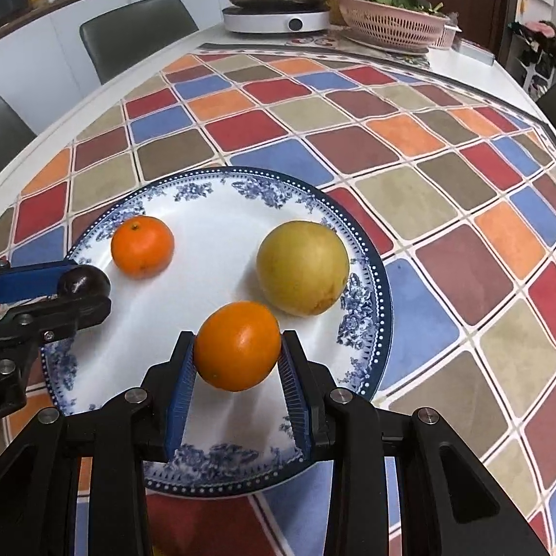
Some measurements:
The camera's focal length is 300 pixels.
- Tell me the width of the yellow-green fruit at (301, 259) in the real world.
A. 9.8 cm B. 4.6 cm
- B. 4.6 cm
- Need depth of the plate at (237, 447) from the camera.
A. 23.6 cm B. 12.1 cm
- B. 12.1 cm
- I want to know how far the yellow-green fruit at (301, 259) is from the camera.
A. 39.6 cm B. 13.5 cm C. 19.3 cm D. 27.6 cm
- B. 13.5 cm
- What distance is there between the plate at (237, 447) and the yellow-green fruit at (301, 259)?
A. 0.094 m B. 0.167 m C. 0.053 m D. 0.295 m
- A. 0.094 m
